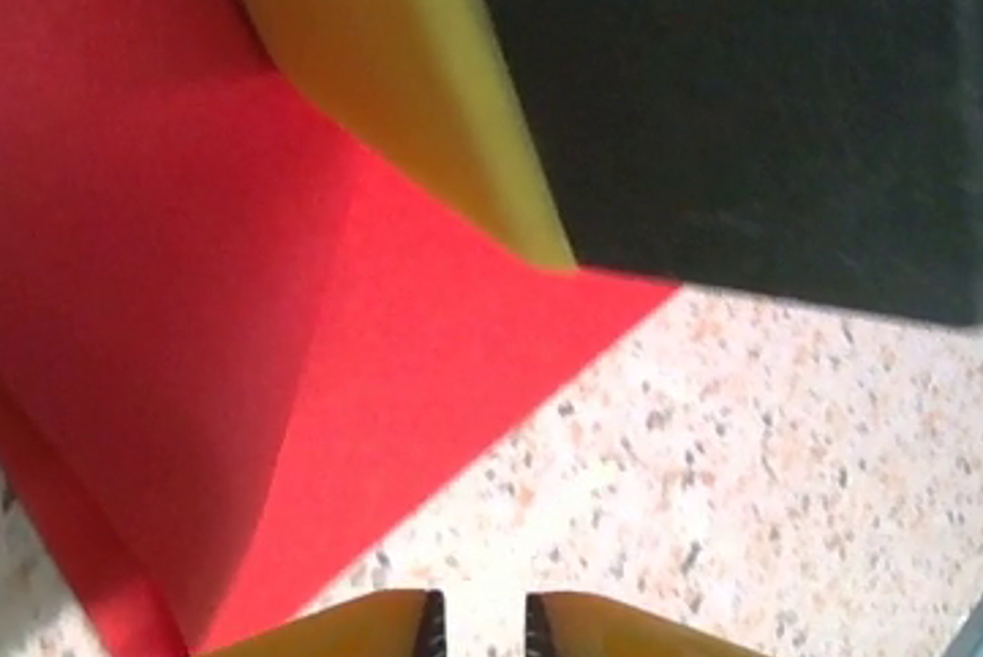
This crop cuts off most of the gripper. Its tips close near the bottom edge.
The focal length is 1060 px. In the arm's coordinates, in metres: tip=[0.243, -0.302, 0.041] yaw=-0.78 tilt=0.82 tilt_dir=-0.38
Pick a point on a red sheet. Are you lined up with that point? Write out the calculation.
Red sheet: pixel (227, 347)
Where the gripper would land if lowered straight down: (281, 527)
Offset right in the picture: about -0.006 m
Offset up in the picture: about 0.021 m
Picture right, in the arm's axes = (cos(yaw), sin(yaw)) = (cos(-0.78), sin(-0.78)) = (0.711, -0.703)
Picture up, in the arm's axes = (-sin(yaw), cos(yaw)) = (0.703, 0.711)
Move = offset right * picture right + offset up * picture up = -0.006 * (0.711, -0.703) + 0.021 * (0.703, 0.711) = (0.010, 0.019) m
Target = tip + move = (0.243, -0.302) + (0.010, 0.019) = (0.253, -0.283) m
Length of the move = sqrt(0.010^2 + 0.019^2) = 0.021 m
Lined up (within 0.02 m)? 0.021 >= 0.02, so no
